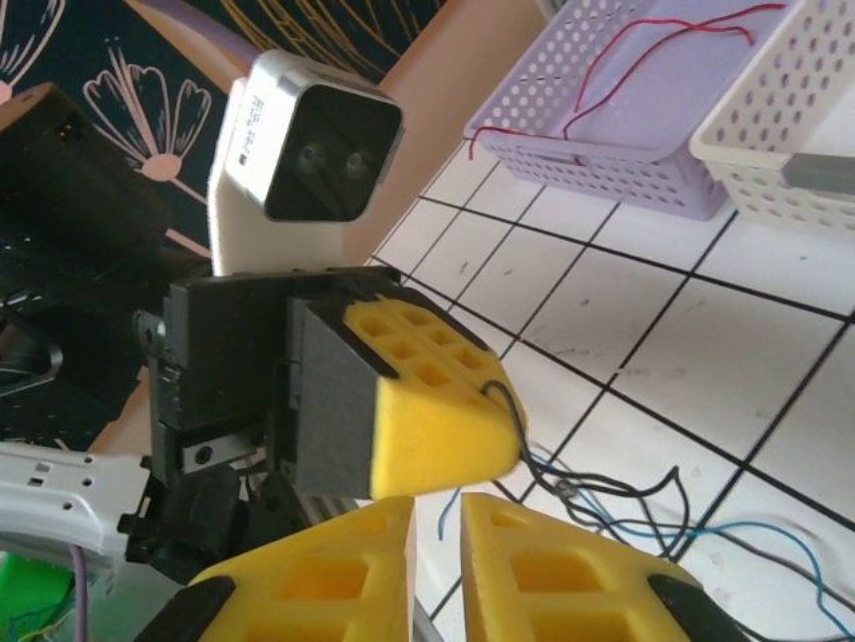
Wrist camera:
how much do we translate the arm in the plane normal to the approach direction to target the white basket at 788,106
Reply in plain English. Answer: The gripper is lined up with the white basket at 788,106 once it moves 0.237 m right and 0.048 m up.
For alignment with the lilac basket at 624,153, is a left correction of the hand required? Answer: No.
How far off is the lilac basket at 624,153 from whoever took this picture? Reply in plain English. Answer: The camera sees the lilac basket at 624,153 at a depth of 0.354 m.
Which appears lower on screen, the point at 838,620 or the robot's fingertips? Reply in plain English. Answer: The point at 838,620 is lower in the image.
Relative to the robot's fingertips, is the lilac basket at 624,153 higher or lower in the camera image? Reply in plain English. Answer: The lilac basket at 624,153 is higher in the camera image.
